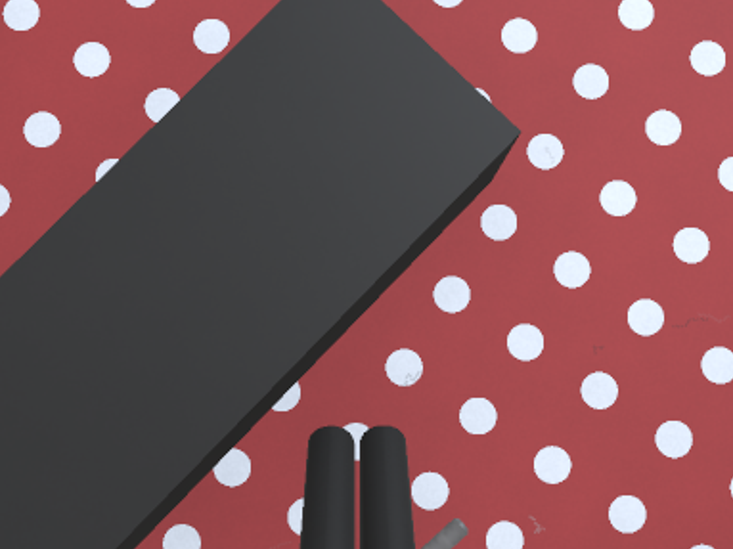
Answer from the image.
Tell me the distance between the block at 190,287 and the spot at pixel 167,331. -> 0.8 cm.
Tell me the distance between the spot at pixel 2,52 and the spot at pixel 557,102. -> 11.9 cm.
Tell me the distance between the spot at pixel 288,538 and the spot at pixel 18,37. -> 12.0 cm.
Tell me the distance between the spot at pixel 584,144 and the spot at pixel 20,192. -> 12.0 cm.
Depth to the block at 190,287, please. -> 13.2 cm.
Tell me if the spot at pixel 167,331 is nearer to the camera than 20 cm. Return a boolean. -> True
